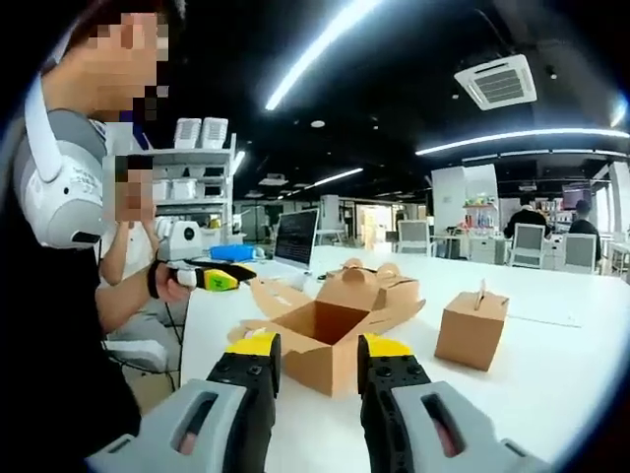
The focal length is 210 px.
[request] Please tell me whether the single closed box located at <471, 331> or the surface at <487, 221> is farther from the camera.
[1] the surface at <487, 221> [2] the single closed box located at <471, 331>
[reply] [1] the surface at <487, 221>
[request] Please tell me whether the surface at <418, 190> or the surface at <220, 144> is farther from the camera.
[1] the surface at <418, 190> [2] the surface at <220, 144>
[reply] [1] the surface at <418, 190>
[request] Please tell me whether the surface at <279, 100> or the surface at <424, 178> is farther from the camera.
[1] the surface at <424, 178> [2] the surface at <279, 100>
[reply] [1] the surface at <424, 178>
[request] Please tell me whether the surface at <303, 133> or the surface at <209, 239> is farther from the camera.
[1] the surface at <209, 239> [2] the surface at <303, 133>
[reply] [2] the surface at <303, 133>
